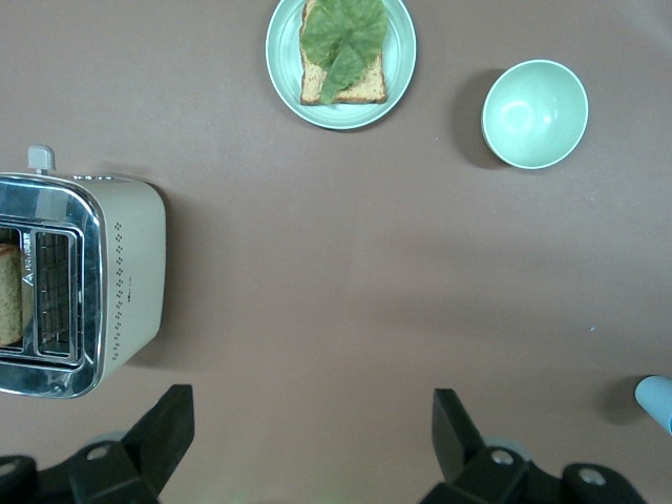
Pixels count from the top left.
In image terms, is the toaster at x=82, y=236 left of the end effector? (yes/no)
Yes

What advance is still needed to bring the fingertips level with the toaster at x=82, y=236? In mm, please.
268 millimeters

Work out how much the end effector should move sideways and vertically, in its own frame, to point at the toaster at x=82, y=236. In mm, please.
Left by 261 millimeters, up by 60 millimeters

